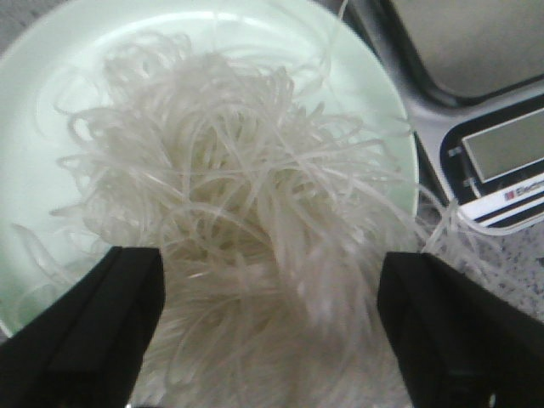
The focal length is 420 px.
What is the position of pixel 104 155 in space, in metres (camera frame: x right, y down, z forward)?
(-0.073, -0.013, 0.181)

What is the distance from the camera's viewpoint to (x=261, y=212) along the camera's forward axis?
15.2cm

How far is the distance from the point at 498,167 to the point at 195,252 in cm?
13.2

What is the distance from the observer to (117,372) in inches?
3.05

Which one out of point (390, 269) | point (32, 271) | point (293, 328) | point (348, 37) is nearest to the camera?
point (390, 269)

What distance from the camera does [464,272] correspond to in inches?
7.25

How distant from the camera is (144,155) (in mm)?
175

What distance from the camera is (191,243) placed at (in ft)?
0.511

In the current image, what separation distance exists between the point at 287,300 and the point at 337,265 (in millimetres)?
20

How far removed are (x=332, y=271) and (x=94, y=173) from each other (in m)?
0.110

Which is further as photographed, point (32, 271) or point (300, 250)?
point (32, 271)

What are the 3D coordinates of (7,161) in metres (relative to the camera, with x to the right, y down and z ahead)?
(-0.110, -0.010, 0.175)

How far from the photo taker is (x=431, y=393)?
0.078 m

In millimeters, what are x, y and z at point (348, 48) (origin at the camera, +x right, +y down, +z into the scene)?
(34, -62, 190)

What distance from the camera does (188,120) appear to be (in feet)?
0.584

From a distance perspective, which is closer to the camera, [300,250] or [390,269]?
[390,269]

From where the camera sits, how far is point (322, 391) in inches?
5.12

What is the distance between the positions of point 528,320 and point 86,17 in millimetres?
197

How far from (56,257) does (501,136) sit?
0.196m

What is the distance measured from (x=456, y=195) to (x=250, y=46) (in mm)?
116

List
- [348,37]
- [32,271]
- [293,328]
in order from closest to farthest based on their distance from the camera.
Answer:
1. [293,328]
2. [32,271]
3. [348,37]

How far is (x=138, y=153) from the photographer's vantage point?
176 mm
